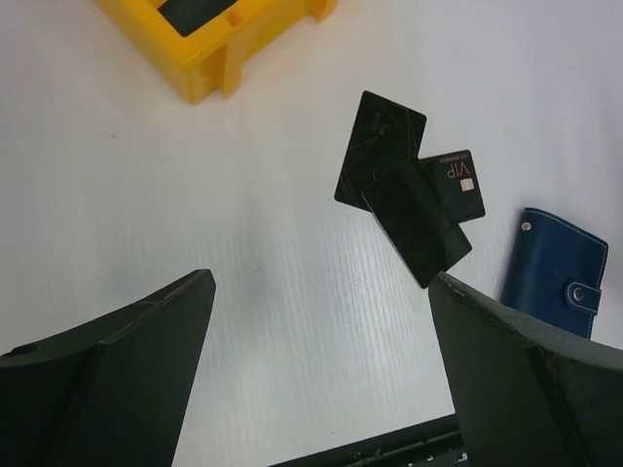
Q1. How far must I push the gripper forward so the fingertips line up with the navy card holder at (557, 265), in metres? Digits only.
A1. 0.089

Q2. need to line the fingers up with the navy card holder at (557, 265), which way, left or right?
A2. right

